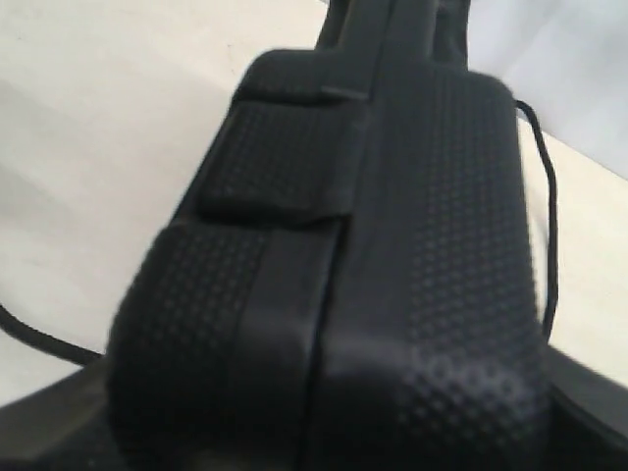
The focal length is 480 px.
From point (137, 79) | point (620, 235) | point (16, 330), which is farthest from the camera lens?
point (620, 235)

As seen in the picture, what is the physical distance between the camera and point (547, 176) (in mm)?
478

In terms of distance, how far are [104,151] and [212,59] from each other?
0.140 metres

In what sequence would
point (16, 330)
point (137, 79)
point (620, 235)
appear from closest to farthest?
point (16, 330) → point (137, 79) → point (620, 235)

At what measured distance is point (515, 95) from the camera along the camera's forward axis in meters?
0.531

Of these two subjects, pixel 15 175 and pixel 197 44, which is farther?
pixel 197 44

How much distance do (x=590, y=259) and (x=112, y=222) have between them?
38.6 cm

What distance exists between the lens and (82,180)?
0.294m

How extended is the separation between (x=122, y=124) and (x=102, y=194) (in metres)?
0.062

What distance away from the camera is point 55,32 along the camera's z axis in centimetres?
35.9

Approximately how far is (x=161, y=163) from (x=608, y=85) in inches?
17.16

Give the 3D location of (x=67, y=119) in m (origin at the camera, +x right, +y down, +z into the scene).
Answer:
(-0.159, -0.063, 0.317)

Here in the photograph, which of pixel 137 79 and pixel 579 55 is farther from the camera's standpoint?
pixel 579 55

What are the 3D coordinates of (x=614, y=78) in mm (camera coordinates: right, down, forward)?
(295, -135, 477)

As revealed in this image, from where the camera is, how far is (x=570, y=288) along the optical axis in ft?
1.289

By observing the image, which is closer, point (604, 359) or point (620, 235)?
point (604, 359)

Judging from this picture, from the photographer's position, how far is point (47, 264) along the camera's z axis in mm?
257

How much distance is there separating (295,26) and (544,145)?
0.282 metres

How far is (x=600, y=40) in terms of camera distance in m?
0.461

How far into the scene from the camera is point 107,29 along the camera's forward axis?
0.381 m

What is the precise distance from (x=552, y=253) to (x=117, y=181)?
1.129 feet

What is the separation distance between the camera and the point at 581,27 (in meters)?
0.460

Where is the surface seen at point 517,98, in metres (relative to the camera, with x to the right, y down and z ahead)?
(0.224, -0.129, 0.533)
